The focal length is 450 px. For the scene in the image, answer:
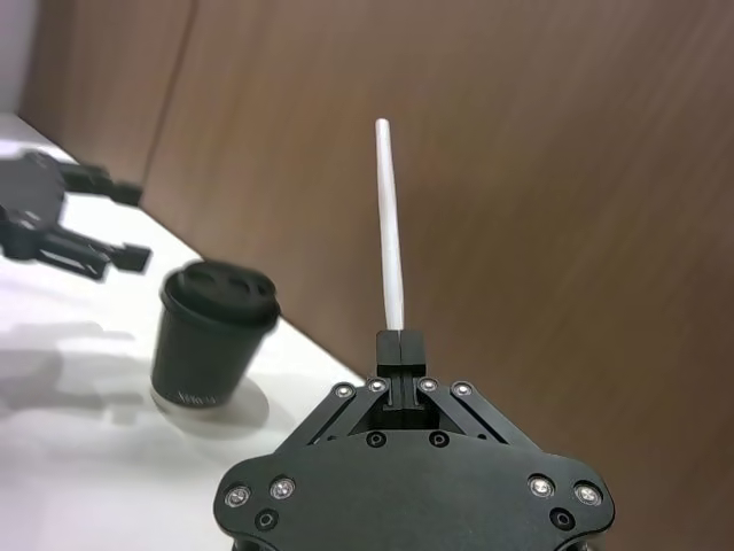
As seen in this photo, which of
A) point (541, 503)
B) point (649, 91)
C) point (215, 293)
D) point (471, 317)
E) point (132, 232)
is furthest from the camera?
point (132, 232)

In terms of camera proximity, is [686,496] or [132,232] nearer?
[686,496]

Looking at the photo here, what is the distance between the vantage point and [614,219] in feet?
1.232

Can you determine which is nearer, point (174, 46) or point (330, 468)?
point (330, 468)

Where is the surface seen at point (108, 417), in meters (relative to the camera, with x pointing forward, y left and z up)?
(0.314, 0.183, -0.100)

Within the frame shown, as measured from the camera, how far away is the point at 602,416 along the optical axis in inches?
15.29

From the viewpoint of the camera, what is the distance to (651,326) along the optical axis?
36.7 cm

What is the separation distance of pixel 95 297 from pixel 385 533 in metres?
0.439

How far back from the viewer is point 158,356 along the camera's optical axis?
0.330m

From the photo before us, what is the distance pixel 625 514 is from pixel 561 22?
16.87 inches

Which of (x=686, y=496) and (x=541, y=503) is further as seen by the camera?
(x=686, y=496)

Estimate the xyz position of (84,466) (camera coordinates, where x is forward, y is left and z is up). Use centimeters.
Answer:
(27.4, 17.5, -11.8)

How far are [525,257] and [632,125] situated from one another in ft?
0.448

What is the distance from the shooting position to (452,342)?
0.450m

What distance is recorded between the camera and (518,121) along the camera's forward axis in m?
0.407

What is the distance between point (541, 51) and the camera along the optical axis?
0.395 metres

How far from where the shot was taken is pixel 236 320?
0.313 metres

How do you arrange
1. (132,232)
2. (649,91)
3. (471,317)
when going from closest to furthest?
(649,91) → (471,317) → (132,232)

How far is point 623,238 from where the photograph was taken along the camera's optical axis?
0.373 metres

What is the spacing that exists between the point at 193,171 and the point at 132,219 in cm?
12.7

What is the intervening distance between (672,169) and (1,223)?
46.1cm

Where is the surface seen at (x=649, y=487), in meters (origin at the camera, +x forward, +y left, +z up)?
(0.374, -0.235, -0.178)

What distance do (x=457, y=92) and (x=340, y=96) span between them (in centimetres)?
13.5
